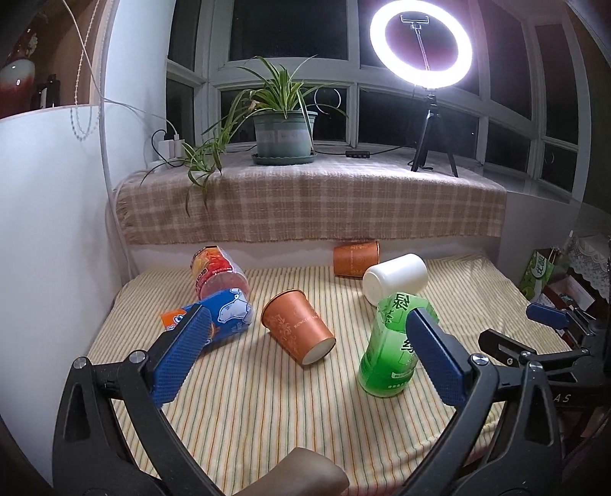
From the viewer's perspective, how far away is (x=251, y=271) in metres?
0.456

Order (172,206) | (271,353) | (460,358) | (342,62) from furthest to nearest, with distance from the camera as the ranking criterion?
(342,62) > (172,206) > (271,353) > (460,358)

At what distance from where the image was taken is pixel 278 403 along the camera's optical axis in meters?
0.216

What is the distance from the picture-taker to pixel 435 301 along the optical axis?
1.199 ft

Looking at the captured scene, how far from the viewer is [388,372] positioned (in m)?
0.199

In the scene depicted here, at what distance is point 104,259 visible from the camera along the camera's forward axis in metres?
0.359

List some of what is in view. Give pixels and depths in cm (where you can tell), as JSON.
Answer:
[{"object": "green cut-bottle cup", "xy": [393, 347], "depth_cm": 18.8}, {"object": "blue cup", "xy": [225, 316], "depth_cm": 27.9}, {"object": "potted plant", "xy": [284, 133], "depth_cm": 44.5}, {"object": "red cup", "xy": [215, 272], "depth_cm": 31.7}, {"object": "white wall", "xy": [49, 229]}, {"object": "checked cloth", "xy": [306, 205], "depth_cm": 41.8}]

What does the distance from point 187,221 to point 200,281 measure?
0.152 metres

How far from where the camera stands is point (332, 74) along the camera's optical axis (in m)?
0.902

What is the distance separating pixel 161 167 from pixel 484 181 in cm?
82.4

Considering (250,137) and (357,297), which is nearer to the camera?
(357,297)

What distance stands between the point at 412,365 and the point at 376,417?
7.4cm

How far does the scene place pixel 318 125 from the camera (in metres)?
1.064

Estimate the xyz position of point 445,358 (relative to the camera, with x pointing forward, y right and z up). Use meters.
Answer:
(0.067, 0.051, -0.043)

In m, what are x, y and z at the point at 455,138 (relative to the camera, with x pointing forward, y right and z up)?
(1.092, 0.883, 0.611)

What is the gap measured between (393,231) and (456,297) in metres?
0.185

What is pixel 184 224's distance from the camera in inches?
16.17

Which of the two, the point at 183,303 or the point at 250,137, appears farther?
the point at 250,137
